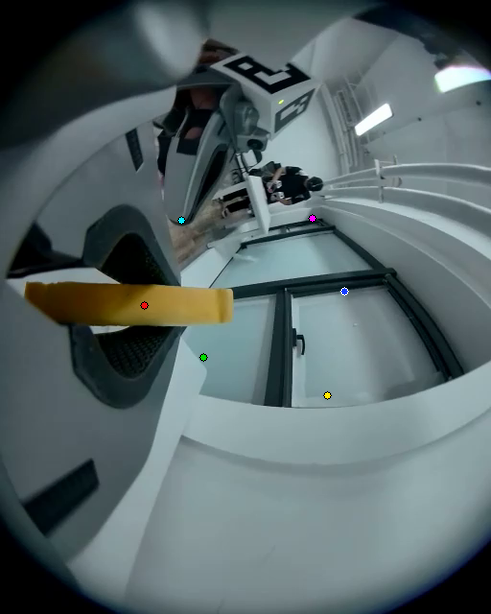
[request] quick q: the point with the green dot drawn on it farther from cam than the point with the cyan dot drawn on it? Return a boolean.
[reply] true
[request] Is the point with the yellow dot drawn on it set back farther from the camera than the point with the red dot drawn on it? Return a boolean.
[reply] true
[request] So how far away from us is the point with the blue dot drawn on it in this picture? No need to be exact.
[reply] approximately 93cm
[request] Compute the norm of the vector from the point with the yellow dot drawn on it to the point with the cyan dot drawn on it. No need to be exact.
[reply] approximately 71cm
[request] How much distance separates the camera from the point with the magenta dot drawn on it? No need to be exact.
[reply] approximately 274cm
